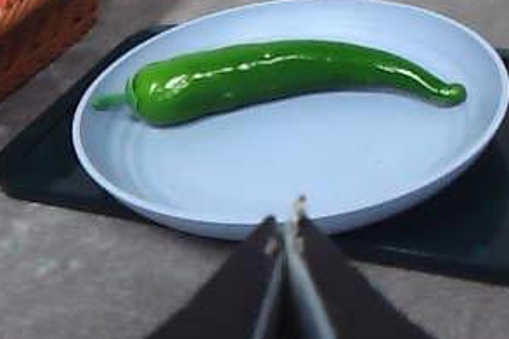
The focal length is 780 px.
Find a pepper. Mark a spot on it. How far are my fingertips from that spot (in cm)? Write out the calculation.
Where the fingertips would meet: pixel (291, 273), depth ~ 12.3 cm
Pepper: pixel (189, 87), depth ~ 37.2 cm
Forward = object depth - fingertip depth = 37.2 - 12.3 = 24.9 cm
Right of the fingertips ~ -4.7 cm
Down from the fingertips ~ -2.9 cm
Distance = sqrt(forward**2 + right**2 + down**2) = sqrt(24.9**2 + (-4.7)**2 + (-2.9)**2) = 25.5 cm
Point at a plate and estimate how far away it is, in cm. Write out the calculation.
Location: (366, 156)
Edges: (71, 133), (508, 101)
Size in pixels = sqrt((508 - 71)**2 + (133 - 101)**2) = 438 px
Physical size ~ 18.9 cm
Distance = focal length * physical size / size in pixels = 780 * 18.9 / 438 = 33.7 cm
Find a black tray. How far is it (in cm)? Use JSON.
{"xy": [501, 225], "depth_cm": 29.7}
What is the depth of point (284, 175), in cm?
34.1
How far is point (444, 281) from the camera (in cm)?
28.4
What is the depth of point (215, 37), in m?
0.43
